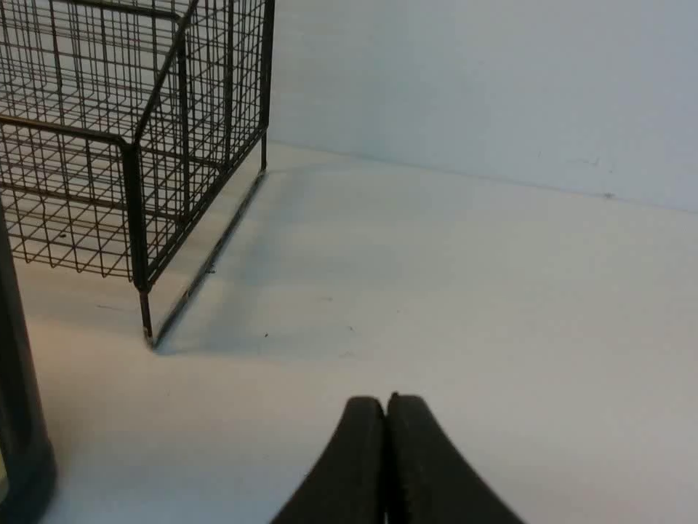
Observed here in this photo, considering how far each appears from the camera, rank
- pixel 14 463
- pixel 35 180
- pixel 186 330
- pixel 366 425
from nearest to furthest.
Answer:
pixel 366 425 < pixel 14 463 < pixel 186 330 < pixel 35 180

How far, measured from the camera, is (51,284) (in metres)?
0.37

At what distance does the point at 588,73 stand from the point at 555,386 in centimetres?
26.4

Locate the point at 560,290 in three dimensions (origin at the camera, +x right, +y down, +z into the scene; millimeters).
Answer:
(143, 19, 445)

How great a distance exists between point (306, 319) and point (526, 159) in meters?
0.27

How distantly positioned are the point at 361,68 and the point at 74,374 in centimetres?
32.4

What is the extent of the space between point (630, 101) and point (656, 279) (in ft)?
0.47

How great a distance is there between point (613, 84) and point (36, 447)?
463 millimetres

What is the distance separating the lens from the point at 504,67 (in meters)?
0.51

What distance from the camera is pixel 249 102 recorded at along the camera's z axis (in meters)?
0.47

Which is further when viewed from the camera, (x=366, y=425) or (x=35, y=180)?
(x=35, y=180)

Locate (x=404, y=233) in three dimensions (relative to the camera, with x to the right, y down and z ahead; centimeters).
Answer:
(4.0, -2.0, 47.3)

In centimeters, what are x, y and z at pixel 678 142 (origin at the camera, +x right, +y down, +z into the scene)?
(26.5, -9.6, 53.2)

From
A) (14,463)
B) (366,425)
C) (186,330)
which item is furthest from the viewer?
(186,330)

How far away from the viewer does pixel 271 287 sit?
0.40 metres

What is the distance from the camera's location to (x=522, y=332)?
40.4cm

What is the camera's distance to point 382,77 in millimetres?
527

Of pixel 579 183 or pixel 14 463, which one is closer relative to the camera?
pixel 14 463

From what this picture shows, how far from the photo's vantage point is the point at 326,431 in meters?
0.32

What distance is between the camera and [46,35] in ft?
1.74

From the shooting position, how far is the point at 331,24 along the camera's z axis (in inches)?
20.04

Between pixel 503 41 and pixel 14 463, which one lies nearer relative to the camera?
pixel 14 463

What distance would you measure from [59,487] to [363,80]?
1.227 ft
